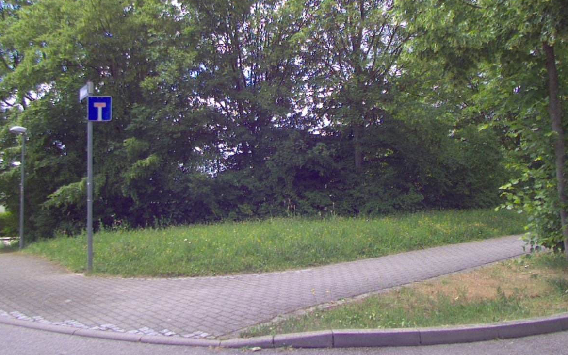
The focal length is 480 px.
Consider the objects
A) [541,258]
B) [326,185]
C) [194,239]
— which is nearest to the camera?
[541,258]

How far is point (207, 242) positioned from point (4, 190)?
15614mm

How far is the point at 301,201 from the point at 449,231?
6430mm

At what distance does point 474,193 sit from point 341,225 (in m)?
11.0

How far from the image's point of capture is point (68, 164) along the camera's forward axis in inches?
640

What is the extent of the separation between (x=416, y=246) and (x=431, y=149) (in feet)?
33.4

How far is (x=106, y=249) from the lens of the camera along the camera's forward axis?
350 inches

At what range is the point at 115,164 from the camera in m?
15.7

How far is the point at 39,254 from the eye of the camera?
1156cm

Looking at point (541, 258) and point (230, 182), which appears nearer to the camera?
point (541, 258)

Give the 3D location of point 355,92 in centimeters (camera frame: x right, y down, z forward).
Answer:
(242, -281, 1665)

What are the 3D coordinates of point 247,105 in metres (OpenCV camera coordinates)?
(-1.36, -2.53, 17.50)

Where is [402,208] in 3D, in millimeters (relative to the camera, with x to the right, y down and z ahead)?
(4005, 1006, 16810)

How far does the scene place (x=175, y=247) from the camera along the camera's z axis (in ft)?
27.8

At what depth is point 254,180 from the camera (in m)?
17.6

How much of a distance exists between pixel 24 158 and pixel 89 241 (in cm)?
846

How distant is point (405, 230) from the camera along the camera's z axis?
1036 cm

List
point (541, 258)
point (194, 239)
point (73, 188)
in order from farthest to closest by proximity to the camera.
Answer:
point (73, 188) > point (194, 239) > point (541, 258)

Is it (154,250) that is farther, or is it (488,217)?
(488,217)

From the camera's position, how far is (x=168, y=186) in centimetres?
1728

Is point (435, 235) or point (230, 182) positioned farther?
point (230, 182)

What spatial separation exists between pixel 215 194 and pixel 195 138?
206 cm

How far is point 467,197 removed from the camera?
62.9 ft
